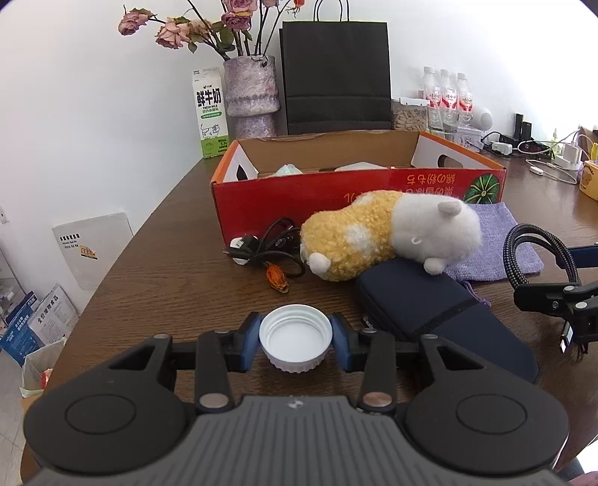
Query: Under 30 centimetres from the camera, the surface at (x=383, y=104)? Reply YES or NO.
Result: NO
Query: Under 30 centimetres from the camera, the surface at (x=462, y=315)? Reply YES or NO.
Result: YES
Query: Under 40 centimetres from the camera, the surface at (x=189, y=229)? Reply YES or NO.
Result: YES
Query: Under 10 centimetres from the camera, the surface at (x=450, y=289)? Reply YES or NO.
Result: NO
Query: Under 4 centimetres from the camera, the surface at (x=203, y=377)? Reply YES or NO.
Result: NO
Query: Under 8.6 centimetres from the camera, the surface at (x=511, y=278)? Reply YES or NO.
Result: NO
